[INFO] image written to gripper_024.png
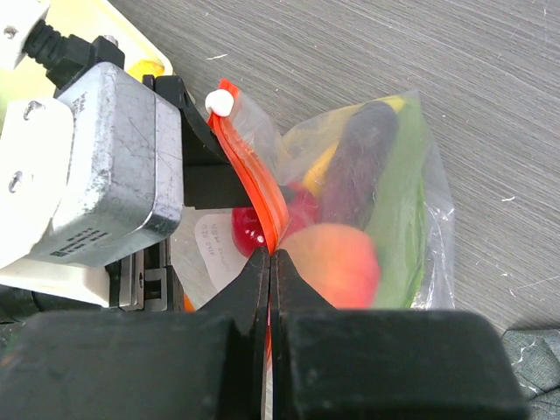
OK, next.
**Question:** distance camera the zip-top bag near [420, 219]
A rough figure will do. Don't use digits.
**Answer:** thirteen inches

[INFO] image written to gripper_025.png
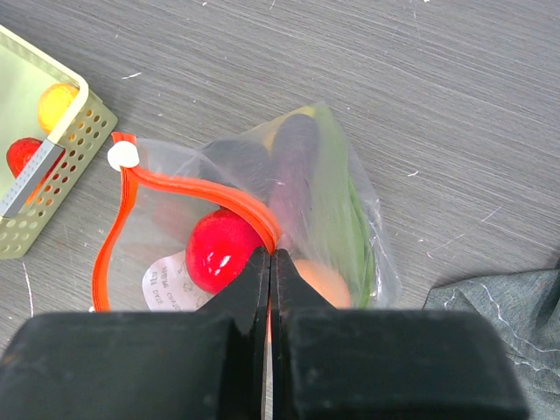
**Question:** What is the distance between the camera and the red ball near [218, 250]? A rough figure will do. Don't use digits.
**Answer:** eleven inches

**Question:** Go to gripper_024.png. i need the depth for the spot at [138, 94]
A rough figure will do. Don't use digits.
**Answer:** four inches

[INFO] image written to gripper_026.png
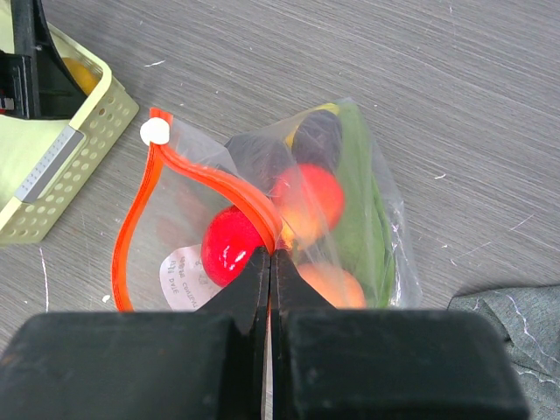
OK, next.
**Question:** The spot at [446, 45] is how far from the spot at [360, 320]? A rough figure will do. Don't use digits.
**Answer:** seventeen inches

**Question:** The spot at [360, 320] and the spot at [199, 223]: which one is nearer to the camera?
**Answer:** the spot at [360, 320]

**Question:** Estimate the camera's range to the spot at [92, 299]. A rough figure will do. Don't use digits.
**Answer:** fifteen inches

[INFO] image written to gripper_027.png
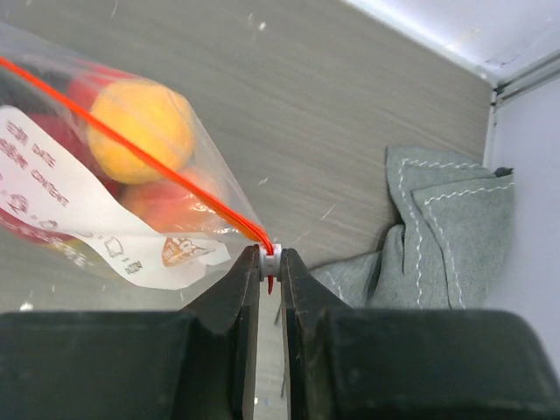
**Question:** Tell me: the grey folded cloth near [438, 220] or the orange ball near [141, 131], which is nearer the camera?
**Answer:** the orange ball

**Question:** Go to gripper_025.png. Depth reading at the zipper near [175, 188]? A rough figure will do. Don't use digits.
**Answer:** six inches

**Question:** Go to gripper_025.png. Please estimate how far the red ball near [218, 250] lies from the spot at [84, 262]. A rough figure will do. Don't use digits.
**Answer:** eight inches

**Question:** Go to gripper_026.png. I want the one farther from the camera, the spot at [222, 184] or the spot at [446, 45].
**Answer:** the spot at [446, 45]

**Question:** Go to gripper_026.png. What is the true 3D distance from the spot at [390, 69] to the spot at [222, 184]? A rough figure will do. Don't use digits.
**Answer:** twelve inches

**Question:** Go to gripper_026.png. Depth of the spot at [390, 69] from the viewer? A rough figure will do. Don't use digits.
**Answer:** fifteen inches

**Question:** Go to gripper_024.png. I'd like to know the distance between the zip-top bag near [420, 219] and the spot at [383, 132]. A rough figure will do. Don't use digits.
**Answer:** four inches

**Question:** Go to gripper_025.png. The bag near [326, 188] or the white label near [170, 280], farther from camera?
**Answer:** the bag

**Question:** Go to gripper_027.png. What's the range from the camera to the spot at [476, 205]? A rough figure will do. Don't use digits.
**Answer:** twenty inches

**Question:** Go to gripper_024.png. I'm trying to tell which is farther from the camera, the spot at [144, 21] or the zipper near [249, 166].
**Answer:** the spot at [144, 21]

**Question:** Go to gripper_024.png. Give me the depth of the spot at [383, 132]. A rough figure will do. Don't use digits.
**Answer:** fourteen inches

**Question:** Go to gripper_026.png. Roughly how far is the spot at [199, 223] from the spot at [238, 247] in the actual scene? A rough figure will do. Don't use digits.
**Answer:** five inches

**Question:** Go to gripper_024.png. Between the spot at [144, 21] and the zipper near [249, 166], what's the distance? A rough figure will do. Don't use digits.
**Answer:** fourteen inches

